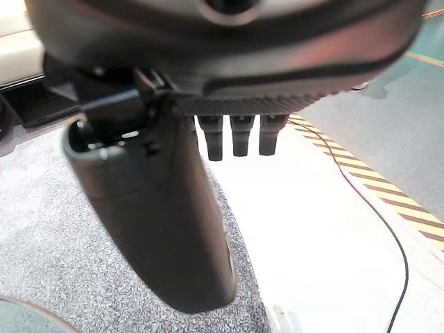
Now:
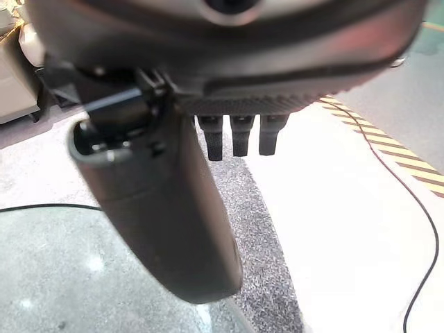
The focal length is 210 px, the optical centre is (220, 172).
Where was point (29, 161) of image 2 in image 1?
out of view
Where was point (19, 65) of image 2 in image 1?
out of view
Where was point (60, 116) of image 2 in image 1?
[25, 136]
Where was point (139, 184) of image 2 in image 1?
on the gripper
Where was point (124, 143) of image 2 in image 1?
on the gripper
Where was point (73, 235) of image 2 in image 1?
[31, 276]
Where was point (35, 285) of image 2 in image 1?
out of view
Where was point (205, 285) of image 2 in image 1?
on the gripper
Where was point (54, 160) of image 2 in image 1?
[14, 187]
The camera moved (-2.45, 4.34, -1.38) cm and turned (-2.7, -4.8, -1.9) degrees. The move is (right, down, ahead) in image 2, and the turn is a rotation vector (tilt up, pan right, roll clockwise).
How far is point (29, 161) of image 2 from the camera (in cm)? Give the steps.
In image 1: out of view, so can't triangulate
Estimated depth ≈ 89.6 cm
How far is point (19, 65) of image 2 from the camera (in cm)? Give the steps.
In image 1: out of view, so can't triangulate
Estimated depth ≈ 97.0 cm
